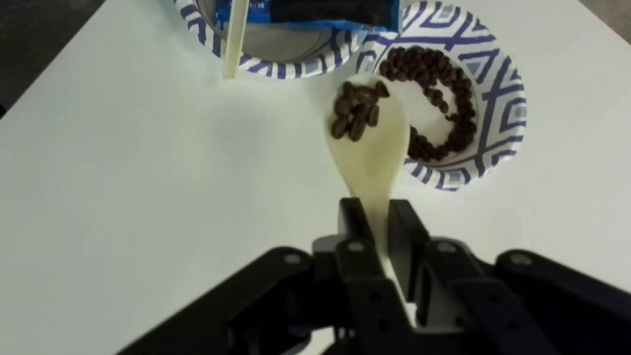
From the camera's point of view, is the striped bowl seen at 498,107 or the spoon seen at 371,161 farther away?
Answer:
striped bowl
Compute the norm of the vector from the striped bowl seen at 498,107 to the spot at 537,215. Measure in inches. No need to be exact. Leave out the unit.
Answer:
4
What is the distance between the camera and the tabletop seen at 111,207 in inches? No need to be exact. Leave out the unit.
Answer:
11
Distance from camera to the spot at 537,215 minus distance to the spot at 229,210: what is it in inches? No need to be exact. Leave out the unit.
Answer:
4
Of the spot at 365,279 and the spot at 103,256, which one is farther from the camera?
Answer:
spot at 103,256
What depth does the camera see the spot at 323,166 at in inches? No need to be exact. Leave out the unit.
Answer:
13
